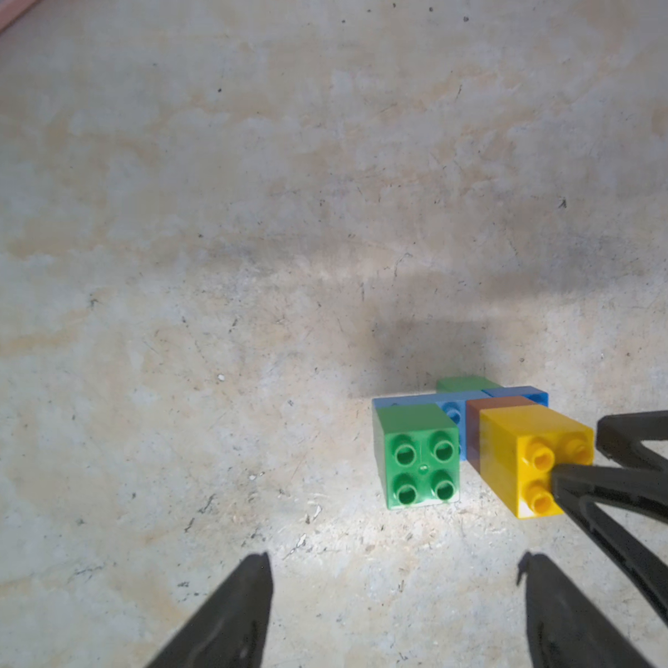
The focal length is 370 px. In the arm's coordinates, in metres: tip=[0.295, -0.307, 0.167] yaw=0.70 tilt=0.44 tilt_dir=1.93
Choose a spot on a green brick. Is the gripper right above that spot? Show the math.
Green brick: pixel (420, 456)
Where the gripper would land: (350, 420)
Gap right in the image ≈ 0.023 m
Gap up in the image ≈ 0.008 m, ignoring height (the point only appears below the landing spot because of the viewpoint)
Image right, in the arm's axes = (cos(yaw), sin(yaw)) = (cos(0.70), sin(0.70)) = (0.765, 0.644)
Image up, in the arm's axes = (-sin(yaw), cos(yaw)) = (-0.644, 0.765)
Move = gap right × image right + gap up × image up = 0.023 × (0.765, 0.644) + 0.008 × (-0.644, 0.765) = (0.012, 0.021) m
New position = tip + move = (0.295, -0.307) + (0.012, 0.021) = (0.307, -0.286) m
Length of the move = √(0.012² + 0.021²) = 0.024 m
Lined up (within 0.02 m)? 0.024 ≥ 0.02, so no
